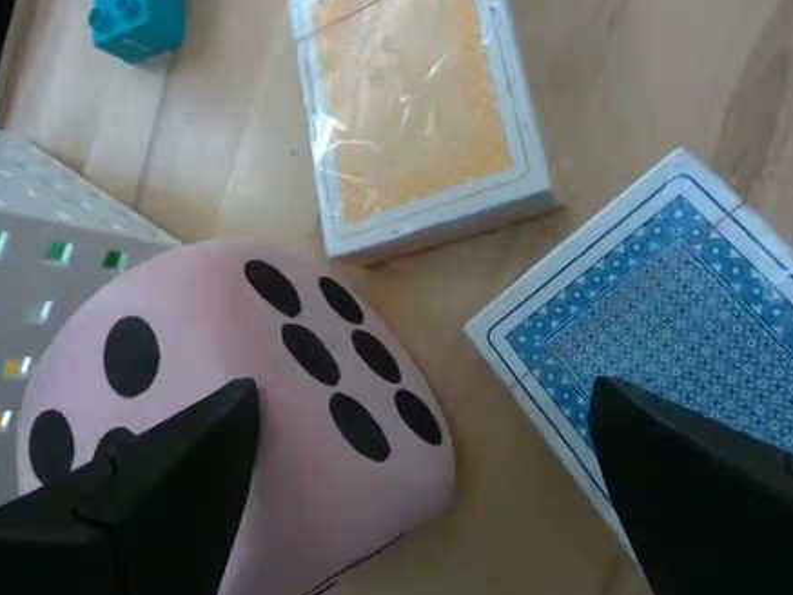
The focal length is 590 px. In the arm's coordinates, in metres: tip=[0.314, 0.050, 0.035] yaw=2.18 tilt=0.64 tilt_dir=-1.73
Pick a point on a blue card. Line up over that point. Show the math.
Blue card: pixel (674, 302)
Spot straight below the gripper: (512, 384)
Offset right in the picture ~ 0.040 m
Offset up in the picture ~ 0.019 m
Picture right, in the arm's axes = (cos(yaw), sin(yaw)) = (cos(2.18), sin(2.18)) = (-0.572, 0.820)
Picture up, in the arm's axes = (-sin(yaw), cos(yaw)) = (-0.820, -0.572)
Move = offset right * picture right + offset up * picture up = 0.040 * (-0.572, 0.820) + 0.019 * (-0.820, -0.572) = (-0.038, 0.022) m
New position = tip + move = (0.314, 0.050) + (-0.038, 0.022) = (0.276, 0.072) m
Length of the move = sqrt((-0.038)**2 + 0.022**2) = 0.044 m
Lined up before moving (within 0.02 m)? 0.044 >= 0.02, so no
